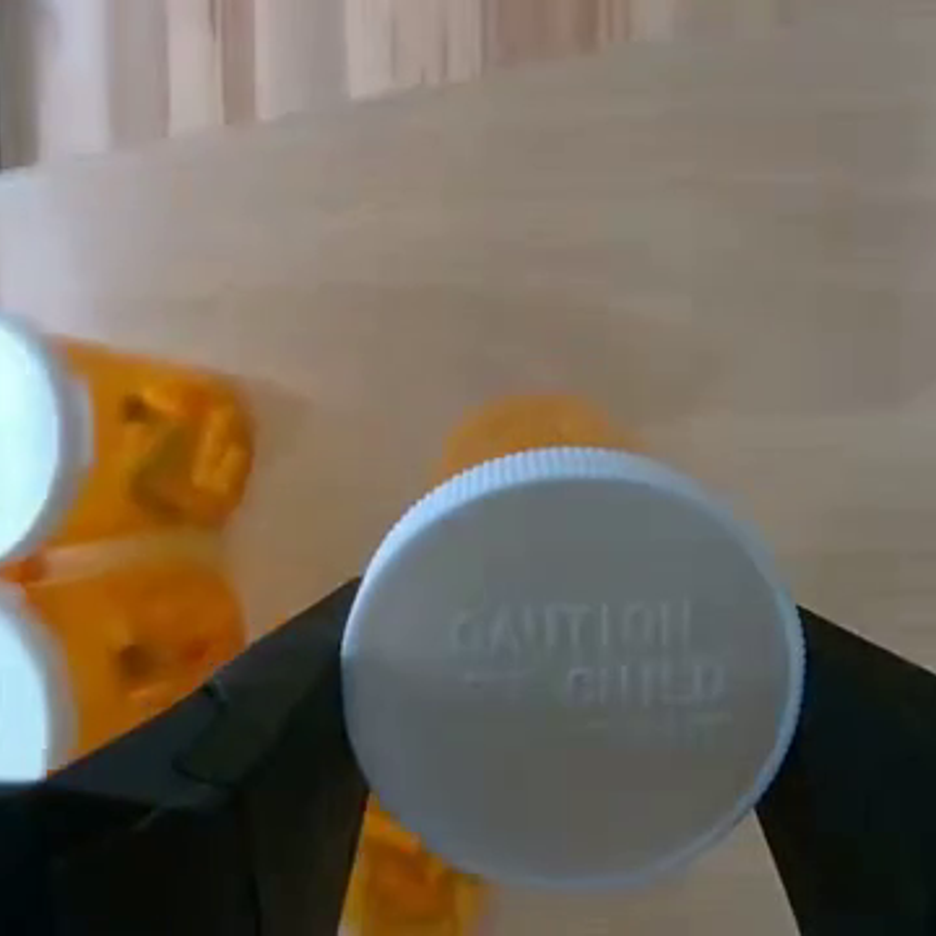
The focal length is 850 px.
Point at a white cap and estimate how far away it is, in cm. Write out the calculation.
Position in the image: (573, 633)
Endpoints: (344, 666), (802, 666)
Span in the image = 802 - 344 = 458 px
True span ≈ 4.3 cm
Depth = focal length * true span / span in the image = 850 * 4.3 / 458 = 8.0 cm
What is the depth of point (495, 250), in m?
0.174
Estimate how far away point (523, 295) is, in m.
0.173
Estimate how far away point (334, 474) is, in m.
0.185
